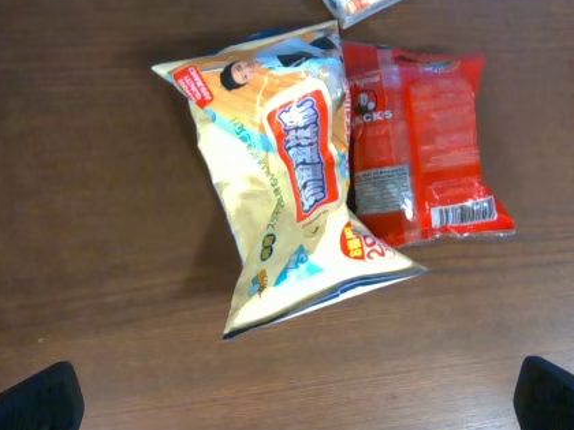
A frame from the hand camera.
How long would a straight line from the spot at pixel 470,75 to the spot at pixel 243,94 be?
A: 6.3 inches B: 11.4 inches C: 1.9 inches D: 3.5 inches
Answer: A
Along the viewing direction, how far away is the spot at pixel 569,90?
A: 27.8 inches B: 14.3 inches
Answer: B
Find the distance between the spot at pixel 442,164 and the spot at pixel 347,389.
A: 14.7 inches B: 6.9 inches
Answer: B
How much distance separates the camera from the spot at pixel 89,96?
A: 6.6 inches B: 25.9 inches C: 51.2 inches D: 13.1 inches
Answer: D
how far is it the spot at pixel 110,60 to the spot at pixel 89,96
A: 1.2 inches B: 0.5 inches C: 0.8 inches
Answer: A
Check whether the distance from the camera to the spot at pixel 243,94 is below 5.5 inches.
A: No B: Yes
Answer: A
